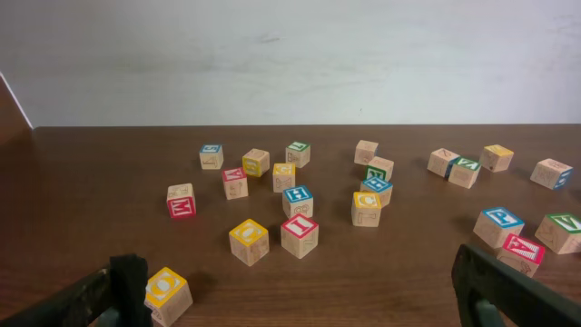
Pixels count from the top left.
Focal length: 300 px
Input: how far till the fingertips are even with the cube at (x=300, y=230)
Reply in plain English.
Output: The fingertips would draw level with the cube at (x=300, y=230) after a forward move of 180 mm.
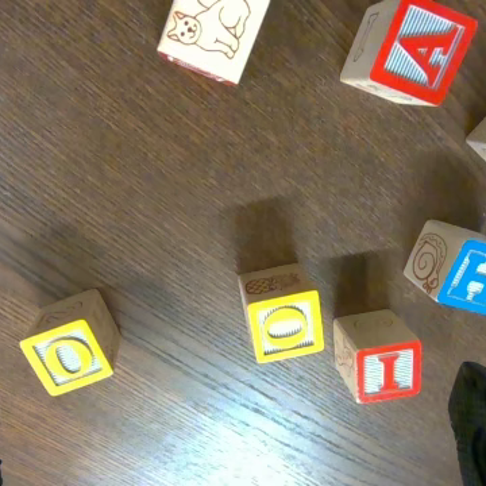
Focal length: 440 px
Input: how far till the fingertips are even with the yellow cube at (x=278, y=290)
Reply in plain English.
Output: The fingertips would draw level with the yellow cube at (x=278, y=290) after a forward move of 89 mm.
